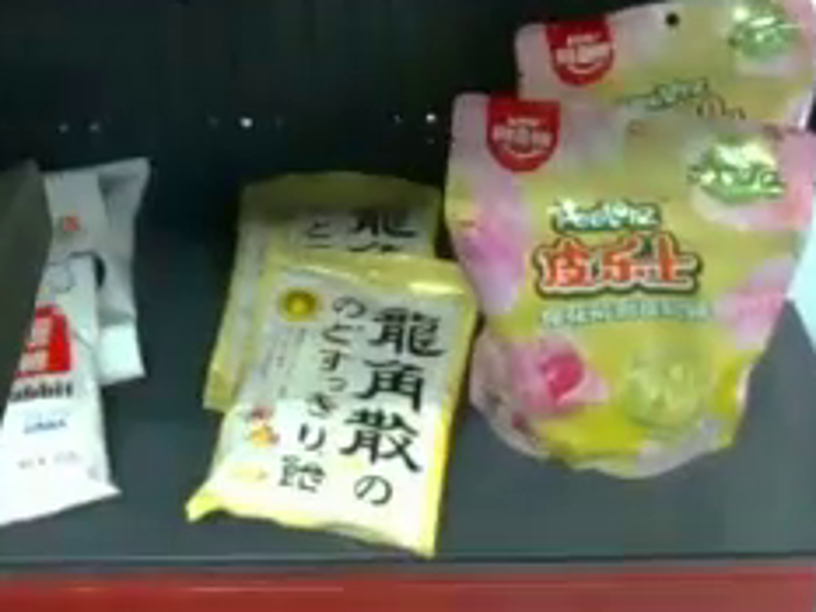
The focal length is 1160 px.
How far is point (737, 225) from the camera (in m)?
0.539
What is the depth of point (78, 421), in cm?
63.4
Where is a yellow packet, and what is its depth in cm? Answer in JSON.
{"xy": [348, 403], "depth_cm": 63.9}
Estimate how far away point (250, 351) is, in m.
0.664
